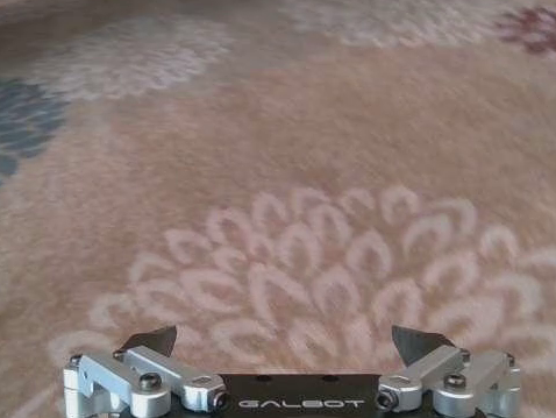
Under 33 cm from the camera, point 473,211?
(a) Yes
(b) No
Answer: b
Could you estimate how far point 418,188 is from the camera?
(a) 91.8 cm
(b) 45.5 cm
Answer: b
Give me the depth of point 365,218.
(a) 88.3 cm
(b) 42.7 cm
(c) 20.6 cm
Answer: b
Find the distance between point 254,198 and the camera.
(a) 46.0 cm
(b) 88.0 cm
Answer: a
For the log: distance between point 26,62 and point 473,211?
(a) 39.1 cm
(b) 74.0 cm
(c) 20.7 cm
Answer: b
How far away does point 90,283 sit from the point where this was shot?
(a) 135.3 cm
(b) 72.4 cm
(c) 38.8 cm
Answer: c
